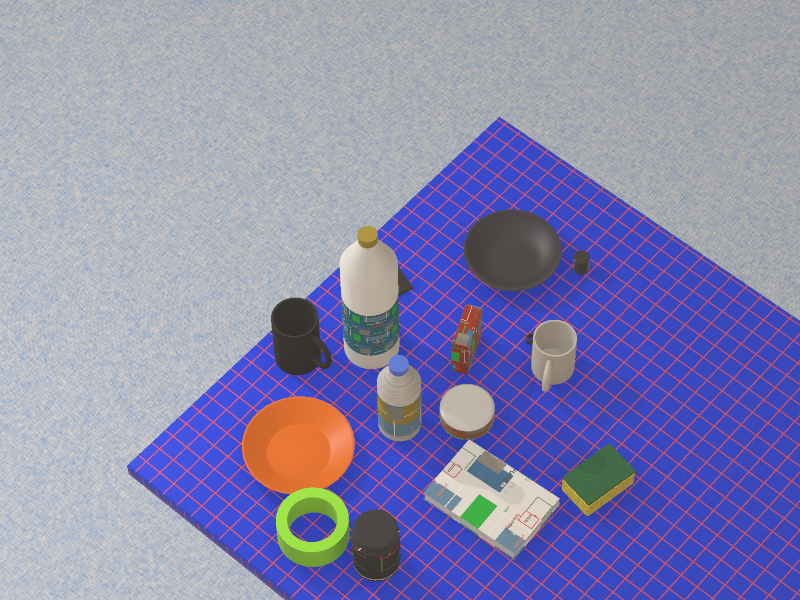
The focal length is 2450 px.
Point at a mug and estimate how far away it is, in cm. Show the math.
Location: (553, 352)
Edges: (551, 383), (556, 320)
Apparent size = sqrt((556 - 551)^2 + (383 - 320)^2) = 63 px
True size: about 9.9 cm
Distance = focal length * true size / apparent size = 2450 * 9.9 / 63 = 385.0 cm
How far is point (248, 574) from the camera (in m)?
4.577
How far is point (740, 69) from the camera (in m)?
5.221
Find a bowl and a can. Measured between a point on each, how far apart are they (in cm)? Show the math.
Bowl: pixel (512, 250), depth: about 398.8 cm
Can: pixel (467, 411), depth: about 378.7 cm
Gap in the image plane: about 26.5 cm
Depth gap = 398.8 - 378.7 = 20.1 cm
Distance = sqrt(gap in the image plane^2 + depth gap^2) = sqrt(26.5^2 + 20.1^2) = 33.3 cm
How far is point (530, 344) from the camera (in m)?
3.894
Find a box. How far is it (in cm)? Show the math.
Location: (466, 339)
Edges: (455, 371), (477, 307)
Apparent size = sqrt((477 - 455)^2 + (371 - 307)^2) = 68 px
True size: about 11.0 cm
Distance = focal length * true size / apparent size = 2450 * 11.0 / 68 = 396.3 cm
